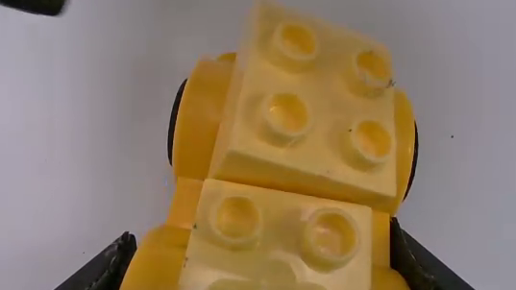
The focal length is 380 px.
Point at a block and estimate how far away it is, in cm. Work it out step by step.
Pixel: (278, 263)
Opposite edges: (184, 261), (370, 270)
Span in the image = √((370 - 184)² + (270 - 261)²) = 186 px
Physical span ≈ 3.1 cm
Distance = focal length · physical span / span in the image = 380 · 3.1 / 186 = 6.3 cm
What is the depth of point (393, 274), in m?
0.07
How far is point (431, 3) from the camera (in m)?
0.15
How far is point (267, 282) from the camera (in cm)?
6.0
